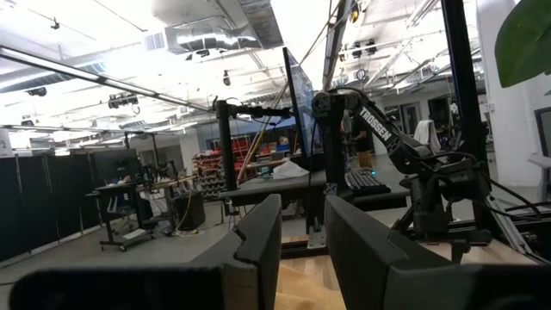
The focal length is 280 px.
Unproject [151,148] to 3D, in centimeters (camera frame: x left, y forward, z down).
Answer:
(240.3, 526.3, -17.4)

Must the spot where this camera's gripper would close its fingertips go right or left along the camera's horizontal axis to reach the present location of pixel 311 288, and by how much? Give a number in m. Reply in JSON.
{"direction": "right", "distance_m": 0.049}

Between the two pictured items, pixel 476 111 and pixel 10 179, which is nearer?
pixel 476 111

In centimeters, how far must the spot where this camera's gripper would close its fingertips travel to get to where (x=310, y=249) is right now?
68.2

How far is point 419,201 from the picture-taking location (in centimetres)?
55.5

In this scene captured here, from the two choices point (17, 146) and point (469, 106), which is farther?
point (17, 146)

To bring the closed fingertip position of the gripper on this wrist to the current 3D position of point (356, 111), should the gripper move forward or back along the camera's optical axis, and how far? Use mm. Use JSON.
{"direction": "forward", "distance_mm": 545}

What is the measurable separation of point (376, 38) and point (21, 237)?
6.25 meters

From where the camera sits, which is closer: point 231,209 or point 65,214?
point 231,209

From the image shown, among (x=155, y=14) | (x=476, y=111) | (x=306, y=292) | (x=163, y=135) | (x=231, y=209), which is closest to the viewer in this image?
(x=306, y=292)

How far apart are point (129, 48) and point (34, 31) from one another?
100.0 centimetres

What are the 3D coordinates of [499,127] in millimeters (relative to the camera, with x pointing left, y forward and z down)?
(-2747, 3414, -381)

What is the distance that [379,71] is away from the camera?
5033mm

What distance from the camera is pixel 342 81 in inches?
203.47

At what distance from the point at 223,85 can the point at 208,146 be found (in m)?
1.19

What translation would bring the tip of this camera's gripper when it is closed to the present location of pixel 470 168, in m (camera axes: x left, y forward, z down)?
(-0.342, 0.396, 0.000)

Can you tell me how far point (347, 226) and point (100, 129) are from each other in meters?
6.02

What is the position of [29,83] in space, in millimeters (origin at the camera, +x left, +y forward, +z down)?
(3591, 3988, -1080)

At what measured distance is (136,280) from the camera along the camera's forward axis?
3.5cm

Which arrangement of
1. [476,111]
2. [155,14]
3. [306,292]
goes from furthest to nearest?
1. [155,14]
2. [476,111]
3. [306,292]

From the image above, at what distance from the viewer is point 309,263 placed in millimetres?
699

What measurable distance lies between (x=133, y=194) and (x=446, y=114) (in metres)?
5.43

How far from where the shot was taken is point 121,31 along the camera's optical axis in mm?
3601

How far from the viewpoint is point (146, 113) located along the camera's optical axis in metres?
5.28

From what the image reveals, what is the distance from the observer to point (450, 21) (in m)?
0.66

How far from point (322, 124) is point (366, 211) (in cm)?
47.4

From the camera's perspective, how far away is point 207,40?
3.75m
